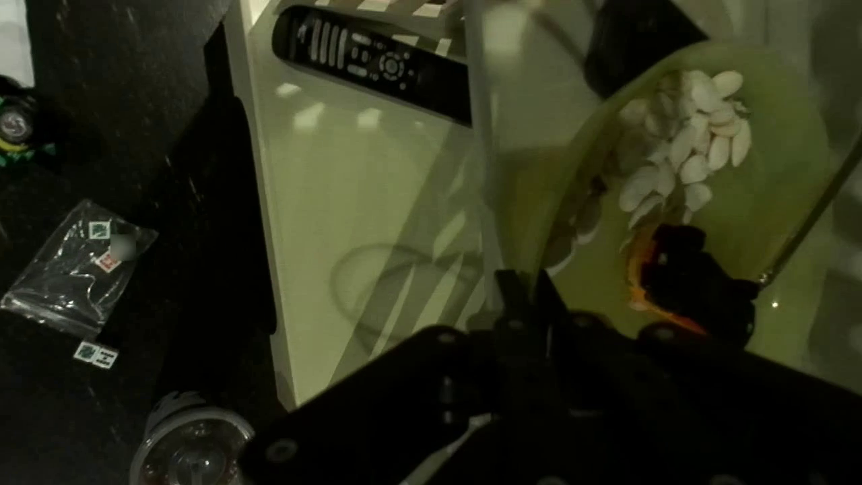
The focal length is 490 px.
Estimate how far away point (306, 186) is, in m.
0.498
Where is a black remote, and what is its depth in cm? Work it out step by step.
Pixel: (321, 42)
Edges: (368, 88), (385, 37)
Size in the image = √((385 - 368)² + (88 - 37)²) = 54 px
True size ≈ 5.5 cm
Distance = focal length × true size / size in the image = 490 × 5.5 / 54 = 49.9 cm
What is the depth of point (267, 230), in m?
0.494
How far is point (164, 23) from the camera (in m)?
0.501
